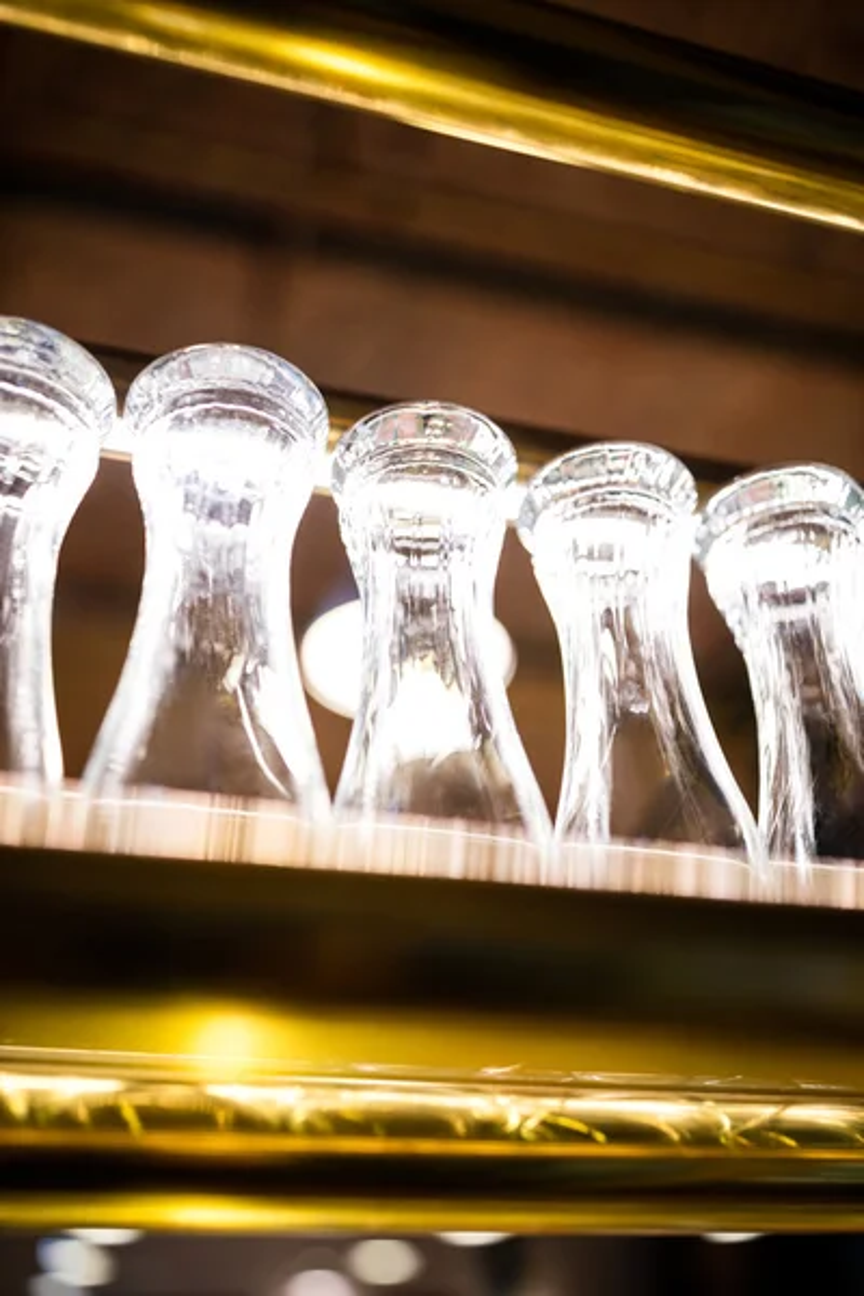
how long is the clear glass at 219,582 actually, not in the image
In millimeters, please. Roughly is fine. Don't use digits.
One hundred forty millimetres.
